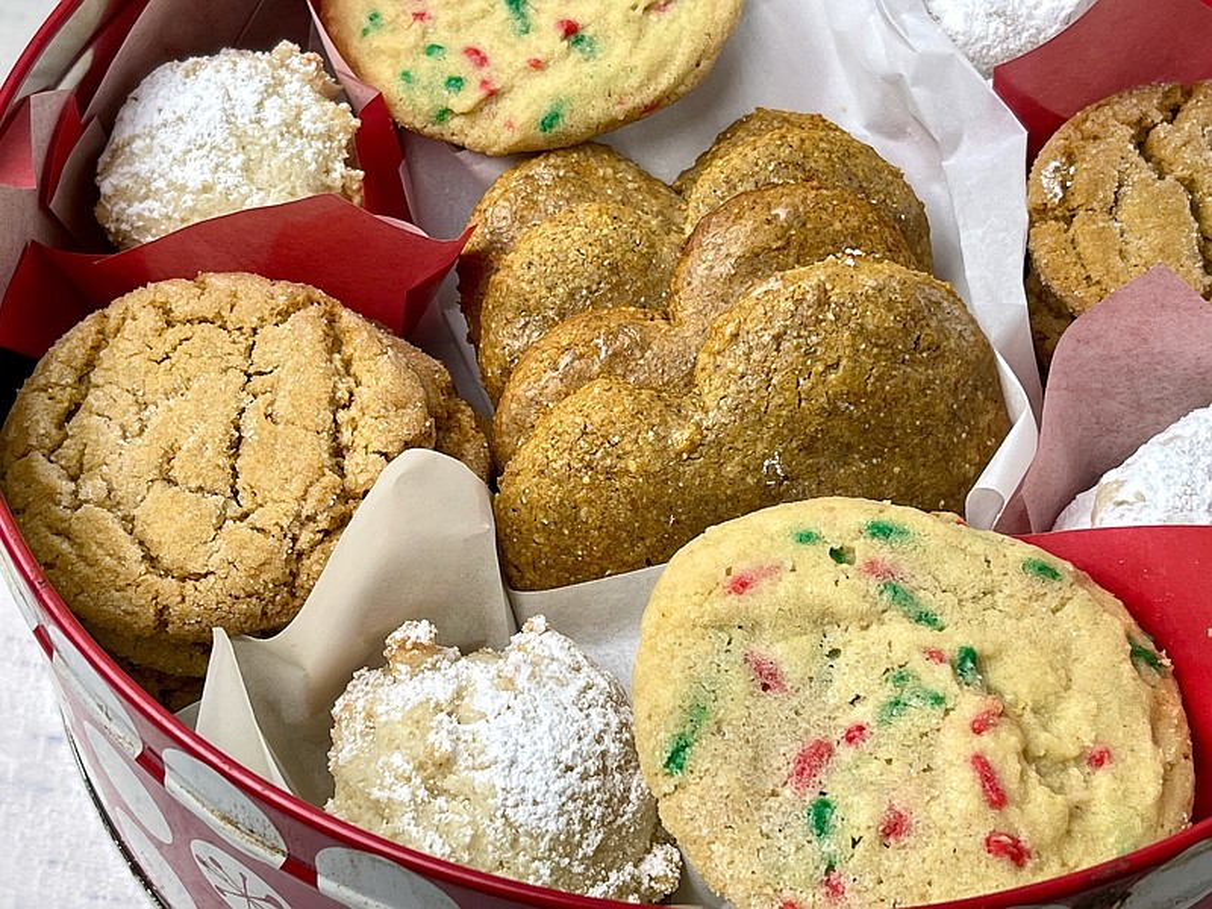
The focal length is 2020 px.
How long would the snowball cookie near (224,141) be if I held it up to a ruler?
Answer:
3.9 cm.
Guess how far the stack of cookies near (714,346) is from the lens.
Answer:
27.8 cm.
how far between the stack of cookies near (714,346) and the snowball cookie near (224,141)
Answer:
8.3 cm.
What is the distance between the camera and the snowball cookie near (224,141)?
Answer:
30.4 cm.
